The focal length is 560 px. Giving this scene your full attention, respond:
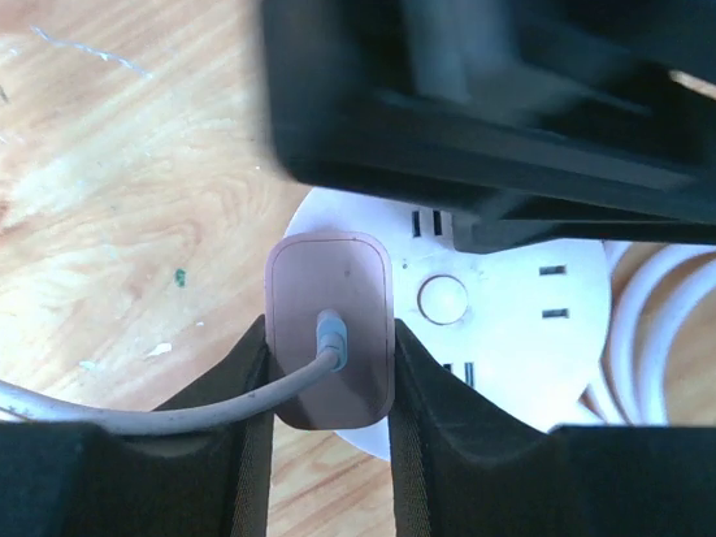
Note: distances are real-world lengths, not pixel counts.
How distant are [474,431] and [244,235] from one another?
0.131 meters

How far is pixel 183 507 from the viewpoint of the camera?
52 mm

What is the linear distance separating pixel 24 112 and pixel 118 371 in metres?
0.094

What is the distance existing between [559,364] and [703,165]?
11.0 centimetres

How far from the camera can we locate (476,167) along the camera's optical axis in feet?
0.185

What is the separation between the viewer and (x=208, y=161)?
190 mm

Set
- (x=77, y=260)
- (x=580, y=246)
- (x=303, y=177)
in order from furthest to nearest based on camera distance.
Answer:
(x=77, y=260), (x=580, y=246), (x=303, y=177)

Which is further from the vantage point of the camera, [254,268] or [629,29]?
[254,268]

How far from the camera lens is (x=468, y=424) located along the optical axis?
80 millimetres

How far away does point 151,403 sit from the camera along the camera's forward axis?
0.626 ft

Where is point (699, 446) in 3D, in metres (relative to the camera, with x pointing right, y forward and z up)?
(0.021, 0.034, -0.011)

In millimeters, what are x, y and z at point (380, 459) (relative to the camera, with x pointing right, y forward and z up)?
(7, 195, -66)

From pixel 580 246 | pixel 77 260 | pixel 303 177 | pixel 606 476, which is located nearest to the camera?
pixel 606 476

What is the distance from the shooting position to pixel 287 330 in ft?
0.386

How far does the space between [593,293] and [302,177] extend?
137 millimetres

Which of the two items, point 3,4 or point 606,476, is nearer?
point 606,476

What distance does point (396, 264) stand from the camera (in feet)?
0.540

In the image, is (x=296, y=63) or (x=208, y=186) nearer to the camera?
(x=296, y=63)

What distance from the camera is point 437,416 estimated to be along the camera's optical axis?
0.272 ft

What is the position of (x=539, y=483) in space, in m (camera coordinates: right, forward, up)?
(0.012, 0.039, -0.015)

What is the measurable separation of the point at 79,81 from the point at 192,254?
7.1 cm

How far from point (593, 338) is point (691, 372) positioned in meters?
0.060

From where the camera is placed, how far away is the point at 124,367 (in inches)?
7.48
